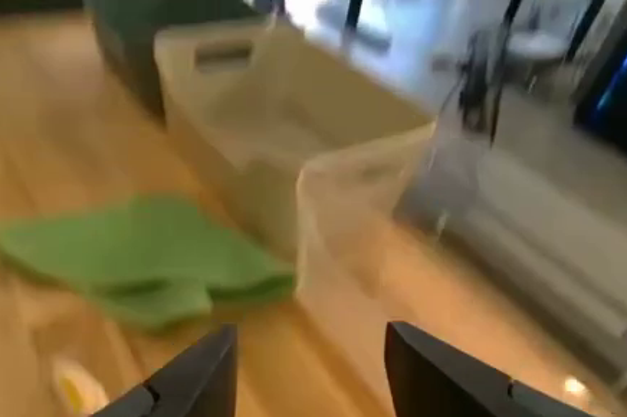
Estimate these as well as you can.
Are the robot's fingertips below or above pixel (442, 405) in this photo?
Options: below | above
above
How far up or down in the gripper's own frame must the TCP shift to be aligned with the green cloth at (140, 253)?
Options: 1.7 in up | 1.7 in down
1.7 in down
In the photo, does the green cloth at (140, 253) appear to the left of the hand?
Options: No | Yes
Yes
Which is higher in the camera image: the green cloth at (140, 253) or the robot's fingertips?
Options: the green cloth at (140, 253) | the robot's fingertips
the green cloth at (140, 253)
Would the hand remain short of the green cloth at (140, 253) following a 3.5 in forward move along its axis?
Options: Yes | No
Yes
